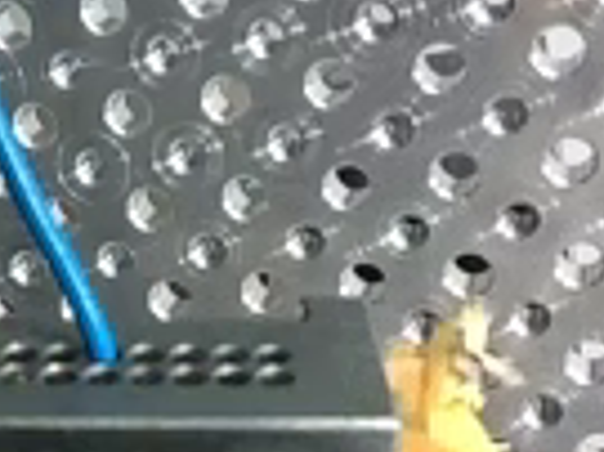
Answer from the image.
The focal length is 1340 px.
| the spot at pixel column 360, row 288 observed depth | 262 mm |
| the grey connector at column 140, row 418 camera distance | 116 mm |
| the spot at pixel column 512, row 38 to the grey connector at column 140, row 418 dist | 141 mm |
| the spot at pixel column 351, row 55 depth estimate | 245 mm |
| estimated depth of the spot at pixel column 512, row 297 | 257 mm |
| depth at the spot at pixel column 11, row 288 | 277 mm |
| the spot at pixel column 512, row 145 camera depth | 246 mm |
